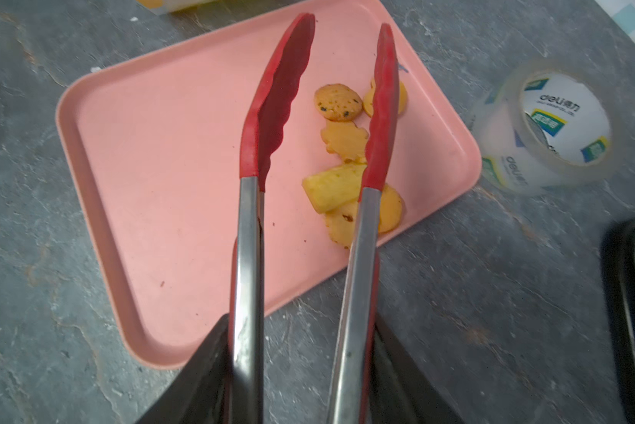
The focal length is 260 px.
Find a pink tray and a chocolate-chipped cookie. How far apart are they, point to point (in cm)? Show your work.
Pink tray: at (150, 117), depth ≈ 21.7 cm
Chocolate-chipped cookie: at (339, 103), depth ≈ 22.4 cm
Difference in the image plane ≈ 16.1 cm
Depth difference = 22.4 - 21.7 = 0.7 cm
Distance = √(difference in the image plane² + depth difference²) = √(16.1² + 0.7²) = 16.1 cm
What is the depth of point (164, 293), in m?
0.182
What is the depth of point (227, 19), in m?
0.256
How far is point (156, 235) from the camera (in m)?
0.192
